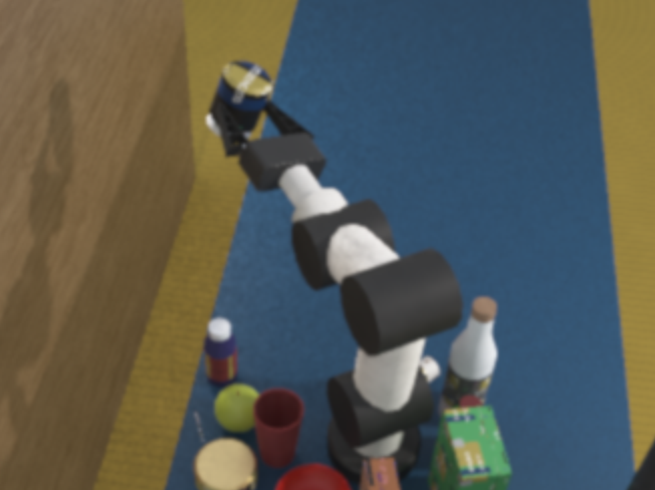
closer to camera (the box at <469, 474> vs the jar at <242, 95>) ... the box
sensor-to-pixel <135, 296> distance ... 2.3 m
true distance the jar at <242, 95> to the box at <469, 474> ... 0.6 m
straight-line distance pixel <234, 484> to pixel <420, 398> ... 0.3 m
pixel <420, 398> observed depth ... 1.3 m
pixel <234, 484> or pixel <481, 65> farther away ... pixel <481, 65>
